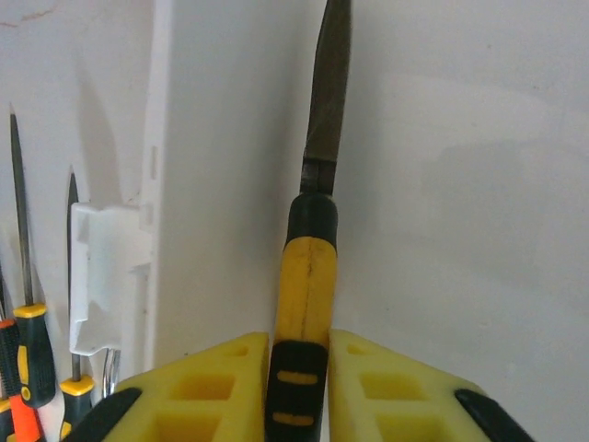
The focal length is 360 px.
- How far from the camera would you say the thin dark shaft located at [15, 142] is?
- 20.9 centimetres
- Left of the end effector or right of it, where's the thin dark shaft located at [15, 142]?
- left
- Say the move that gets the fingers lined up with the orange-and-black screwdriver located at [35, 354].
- 15.2 centimetres to the left and 9.1 centimetres down
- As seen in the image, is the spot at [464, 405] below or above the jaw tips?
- below
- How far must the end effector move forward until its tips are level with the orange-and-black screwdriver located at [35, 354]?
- 8.1 centimetres
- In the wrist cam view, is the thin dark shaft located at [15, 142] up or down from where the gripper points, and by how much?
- 1.9 centimetres up
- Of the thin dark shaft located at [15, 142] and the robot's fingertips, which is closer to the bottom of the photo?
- the robot's fingertips
